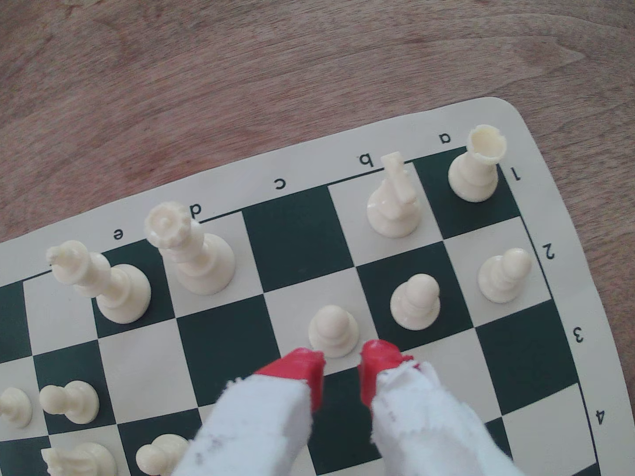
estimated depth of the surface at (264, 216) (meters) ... 0.222
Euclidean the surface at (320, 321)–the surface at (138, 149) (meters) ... 0.117
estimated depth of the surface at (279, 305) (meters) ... 0.210
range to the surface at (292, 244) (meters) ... 0.218
